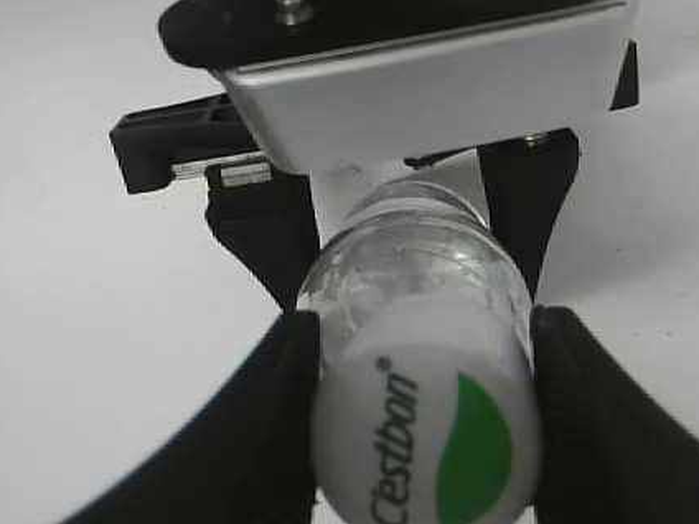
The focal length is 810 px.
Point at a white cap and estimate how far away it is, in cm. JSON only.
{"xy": [426, 445], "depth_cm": 10.1}
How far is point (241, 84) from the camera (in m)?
0.133
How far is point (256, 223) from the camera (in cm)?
21.5
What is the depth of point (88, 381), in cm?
29.9
